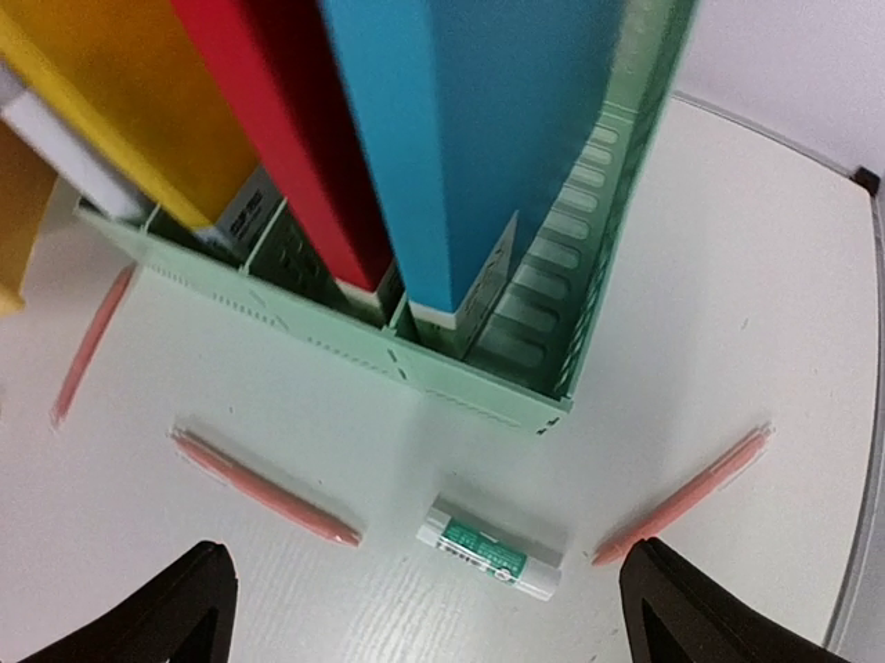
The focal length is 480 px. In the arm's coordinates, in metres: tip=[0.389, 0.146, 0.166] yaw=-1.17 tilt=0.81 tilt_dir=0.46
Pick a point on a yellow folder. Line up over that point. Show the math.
Yellow folder: pixel (118, 68)
Going straight down, the gripper lands at: (449, 528)
Error right in the picture ≈ -0.124 m
Error up in the picture ≈ 0.169 m
Picture right, in the arm's axes = (cos(yaw), sin(yaw)) = (cos(-1.17), sin(-1.17)) = (0.390, -0.921)
Picture up, in the arm's axes = (-sin(yaw), cos(yaw)) = (0.921, 0.390)
Move = error right × picture right + error up × picture up = -0.124 × (0.390, -0.921) + 0.169 × (0.921, 0.390) = (0.107, 0.180) m
Goal = tip + move = (0.389, 0.146) + (0.107, 0.180) = (0.496, 0.326) m
Length of the move = √(0.107² + 0.180²) = 0.209 m
Lined up to begin with (within 0.02 m)? 0.209 ≥ 0.02, so no
